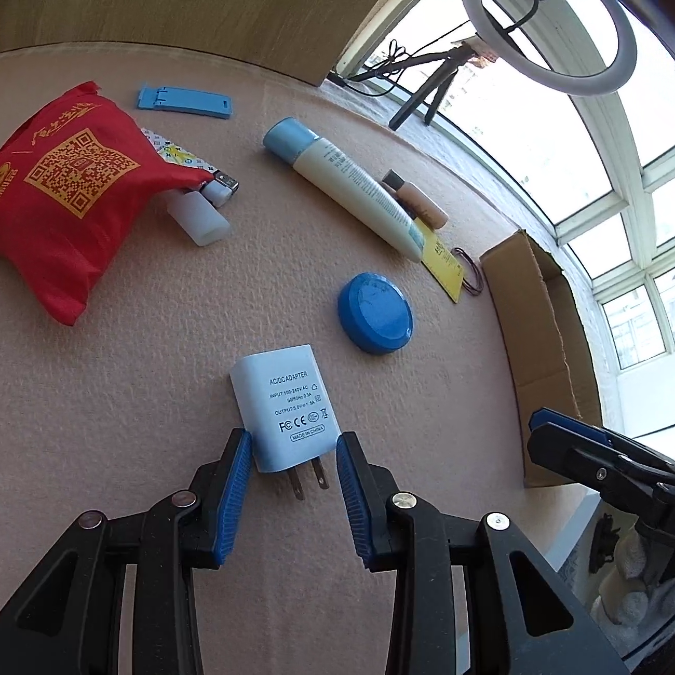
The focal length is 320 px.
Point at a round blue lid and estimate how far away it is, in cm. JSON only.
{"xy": [374, 312], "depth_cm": 17.4}
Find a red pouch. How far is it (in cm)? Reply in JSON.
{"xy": [57, 200], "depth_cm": 8.4}
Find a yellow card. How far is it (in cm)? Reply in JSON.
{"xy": [437, 258], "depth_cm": 25.1}
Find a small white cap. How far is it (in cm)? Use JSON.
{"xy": [189, 209], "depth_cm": 14.4}
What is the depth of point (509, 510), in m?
0.206
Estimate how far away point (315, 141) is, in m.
0.185
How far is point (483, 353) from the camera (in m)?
0.245
